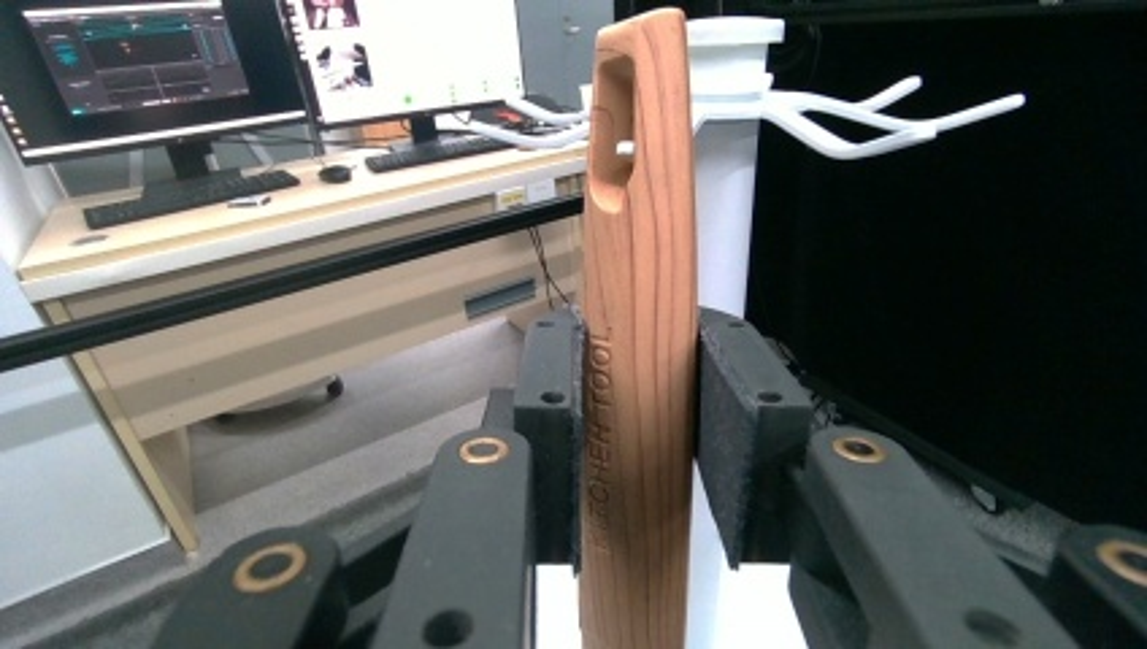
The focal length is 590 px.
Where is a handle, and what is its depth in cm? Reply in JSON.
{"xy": [642, 336], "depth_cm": 9.0}
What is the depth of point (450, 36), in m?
1.55
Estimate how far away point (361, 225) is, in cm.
128.0
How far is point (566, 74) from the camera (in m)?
4.55
